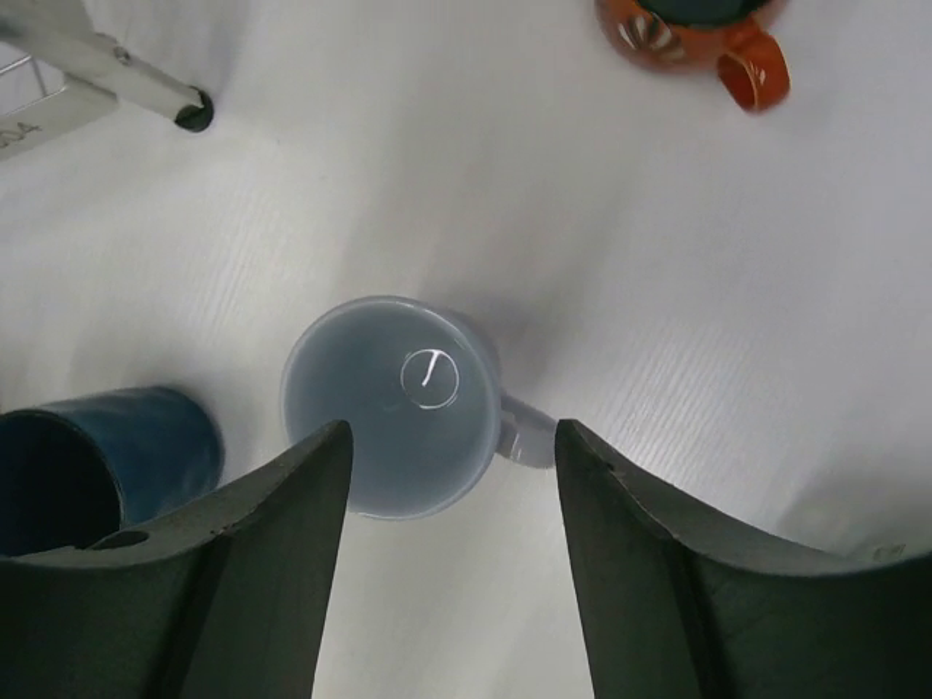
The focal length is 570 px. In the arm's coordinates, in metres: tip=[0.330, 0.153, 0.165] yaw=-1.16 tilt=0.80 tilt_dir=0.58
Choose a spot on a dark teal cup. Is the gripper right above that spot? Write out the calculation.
Dark teal cup: at (143, 452)
Going straight down, the gripper lands at: (481, 396)
Gap right in the image ≈ -0.166 m
Gap up in the image ≈ -0.037 m
Image right, in the arm's axes = (cos(yaw), sin(yaw)) = (cos(-1.16), sin(-1.16)) = (0.399, -0.917)
Image up, in the arm's axes = (-sin(yaw), cos(yaw)) = (0.917, 0.399)
Move = gap right × image right + gap up × image up = -0.166 × (0.399, -0.917) + (-0.037) × (0.917, 0.399) = (-0.100, 0.137) m
New position = tip + move = (0.330, 0.153) + (-0.100, 0.137) = (0.230, 0.290) m
Length of the move = √((-0.100)² + 0.137²) = 0.170 m
Lined up (within 0.02 m)? 0.170 ≥ 0.02, so no
